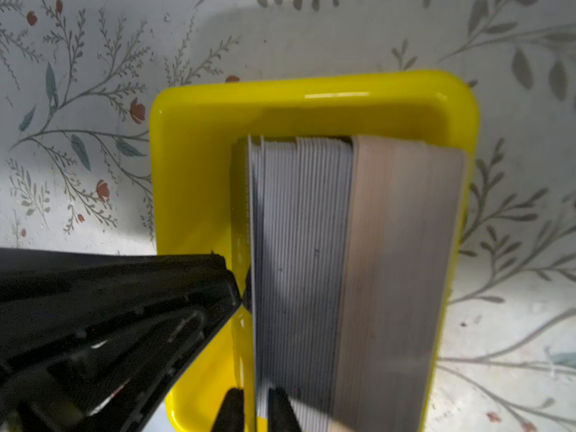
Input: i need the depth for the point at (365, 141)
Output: about 7.7 cm
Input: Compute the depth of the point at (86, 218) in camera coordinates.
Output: about 19.1 cm
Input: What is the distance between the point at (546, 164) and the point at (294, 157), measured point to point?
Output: about 7.7 cm
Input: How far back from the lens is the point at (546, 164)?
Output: about 10.2 cm
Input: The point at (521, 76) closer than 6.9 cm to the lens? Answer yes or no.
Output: no
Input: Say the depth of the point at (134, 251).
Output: about 17.9 cm
